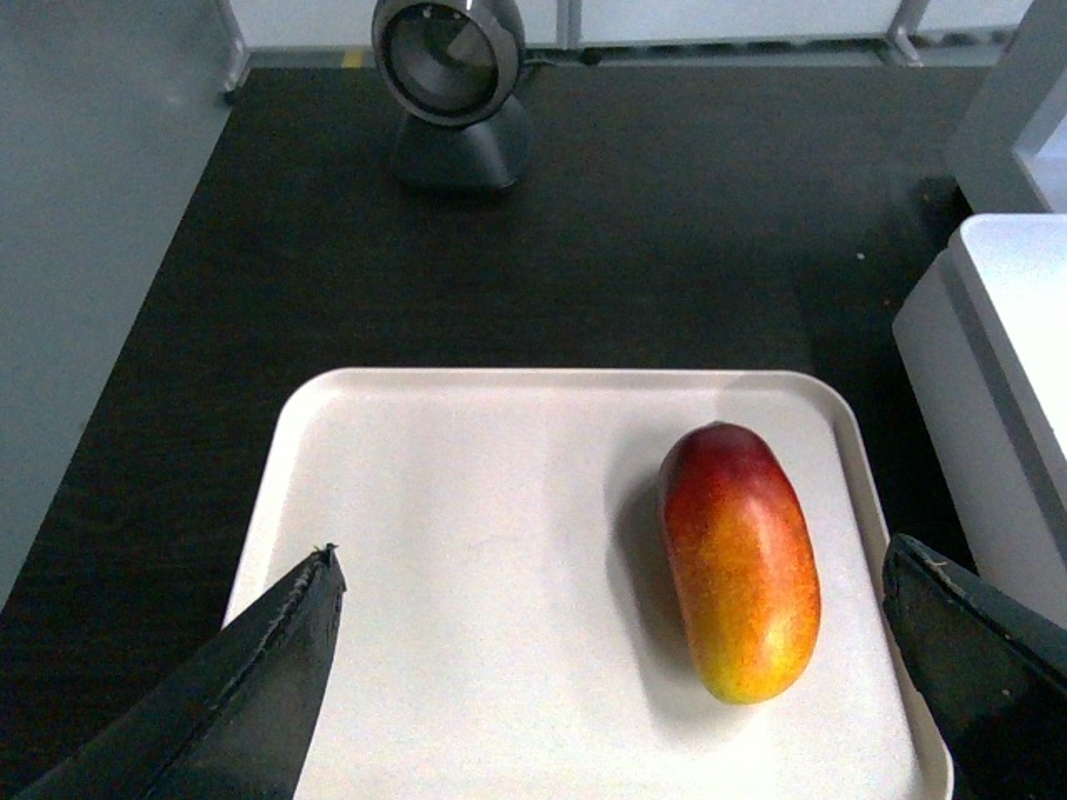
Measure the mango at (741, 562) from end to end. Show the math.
Real span: about 11.4 cm
Edges: (709, 425), (774, 697)
Span in the image = sqrt((774 - 709)^2 + (697 - 425)^2) = 280 px
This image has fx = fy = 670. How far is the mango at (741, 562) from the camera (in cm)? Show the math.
Distance = focal length * real span / span in the image = 670 * 11.4 / 280 = 27.3 cm
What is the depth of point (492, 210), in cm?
45.1
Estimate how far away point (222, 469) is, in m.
0.348
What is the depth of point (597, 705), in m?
0.282
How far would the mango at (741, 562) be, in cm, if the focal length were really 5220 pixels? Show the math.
Distance = focal length * real span / span in the image = 5220 * 11.4 / 280 = 212.5 cm
